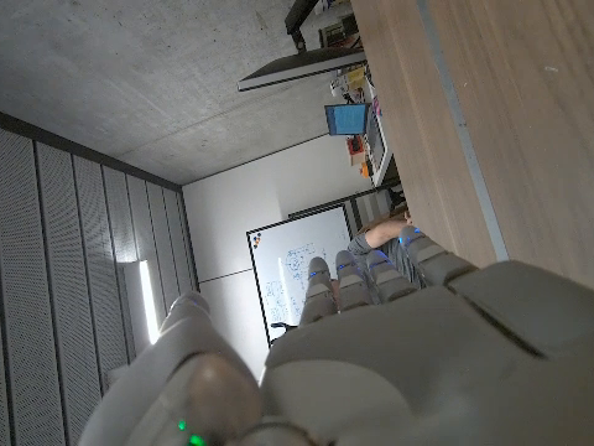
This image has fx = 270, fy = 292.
Query: Which lies at the greater depth: the spot at pixel (468, 176) or the whiteboard at (300, 268)? Answer in a sentence.
Result: The whiteboard at (300, 268) sits farther back.
Query: checking depth order, the spot at pixel (555, 61) or the spot at pixel (100, 249) nearer the camera? Tell me briefly.
Result: Should be the spot at pixel (555, 61).
Query: quick q: the spot at pixel (60, 151) under 7 feet from the cam?
Result: Yes.
Query: Is it the case that the spot at pixel (203, 174) is closer to the camera than the spot at pixel (152, 250)?
Result: No.
Query: what depth is the spot at pixel (56, 414) at
[feet] Tell me briefly.
Result: Around 3.8 feet.
